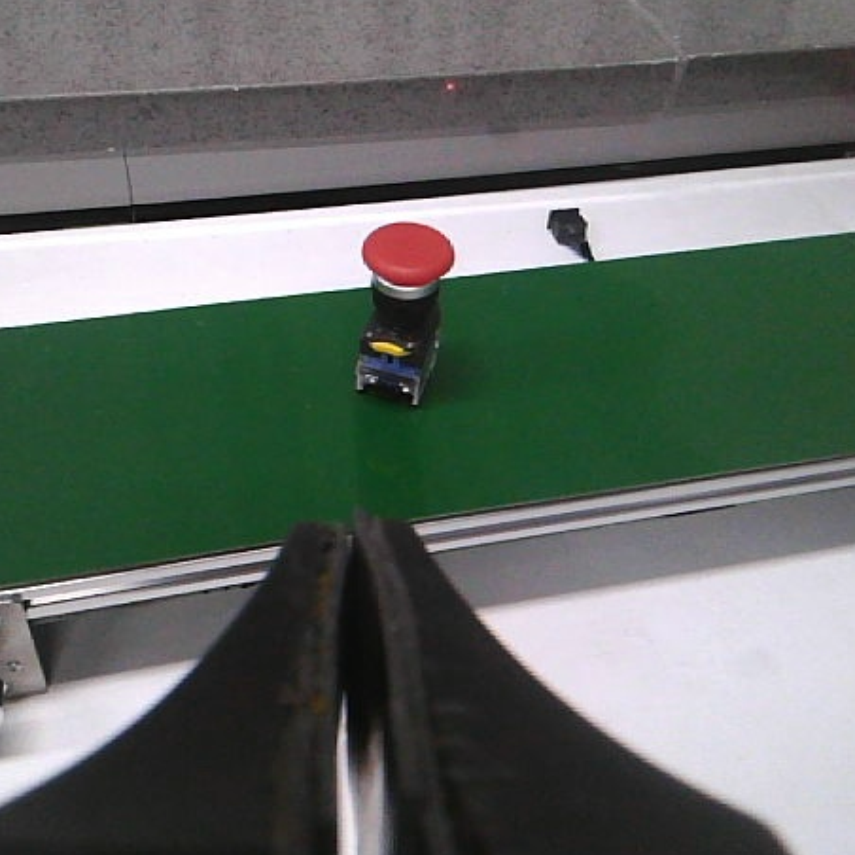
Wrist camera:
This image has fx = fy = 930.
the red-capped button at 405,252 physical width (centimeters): 3.5
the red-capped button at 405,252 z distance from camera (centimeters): 36.7
